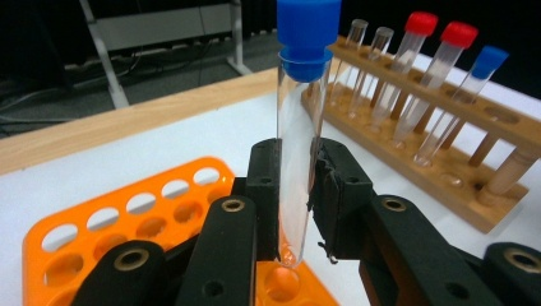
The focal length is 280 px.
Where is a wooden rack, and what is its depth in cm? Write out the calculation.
Position in the image: (456, 180)
Endpoints: (405, 175), (444, 84)
Apparent size = sqrt((444 - 405)^2 + (175 - 84)^2) = 99 px
Actual size: about 8.8 cm
Depth = focal length * actual size / apparent size = 280 * 8.8 / 99 = 24.9 cm
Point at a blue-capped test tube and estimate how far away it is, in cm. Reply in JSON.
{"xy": [493, 55], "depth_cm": 19.4}
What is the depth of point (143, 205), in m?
0.213
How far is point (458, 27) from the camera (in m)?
0.203
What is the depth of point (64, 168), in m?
0.259
